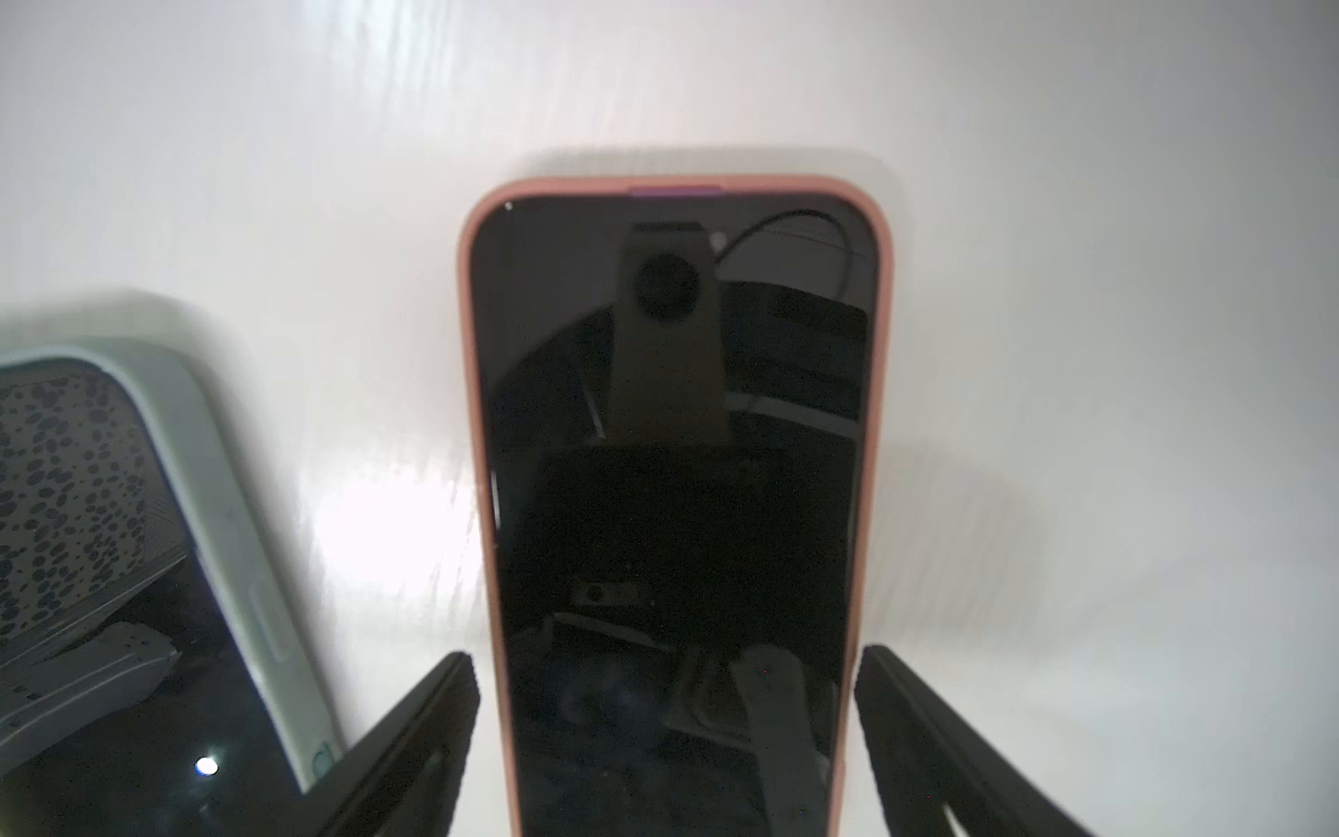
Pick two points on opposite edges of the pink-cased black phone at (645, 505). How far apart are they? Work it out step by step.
Actual span ~ 7.6 cm
Opposite edges: (480, 505), (868, 505)
Apparent span = 868 - 480 = 388 px
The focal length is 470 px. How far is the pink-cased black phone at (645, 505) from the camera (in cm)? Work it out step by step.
Distance = focal length * actual span / apparent span = 470 * 7.6 / 388 = 9.2 cm
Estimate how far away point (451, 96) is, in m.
0.09
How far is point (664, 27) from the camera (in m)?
0.08
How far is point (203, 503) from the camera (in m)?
0.09
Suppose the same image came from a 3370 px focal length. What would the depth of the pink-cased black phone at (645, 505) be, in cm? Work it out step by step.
Distance = focal length * actual span / apparent span = 3370 * 7.6 / 388 = 66.0 cm
